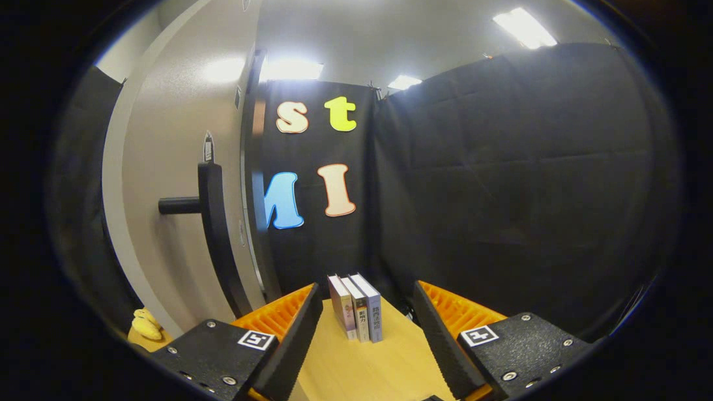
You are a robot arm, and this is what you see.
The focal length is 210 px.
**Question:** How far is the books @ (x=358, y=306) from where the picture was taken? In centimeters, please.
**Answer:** The distance between the lens and the books @ (x=358, y=306) is 49.3 centimeters.

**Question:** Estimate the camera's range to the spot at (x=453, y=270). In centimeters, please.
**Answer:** The spot at (x=453, y=270) is at a depth of 81.7 centimeters.

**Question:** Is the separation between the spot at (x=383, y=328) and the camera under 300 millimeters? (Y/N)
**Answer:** N

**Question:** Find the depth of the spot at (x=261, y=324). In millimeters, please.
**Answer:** The estimated depth of the spot at (x=261, y=324) from the camera is 87 millimeters.

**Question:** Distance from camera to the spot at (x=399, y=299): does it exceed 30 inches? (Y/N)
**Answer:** Y

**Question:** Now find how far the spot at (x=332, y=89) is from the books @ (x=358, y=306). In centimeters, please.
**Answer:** From the books @ (x=358, y=306) to the spot at (x=332, y=89) it is 131.7 centimeters.

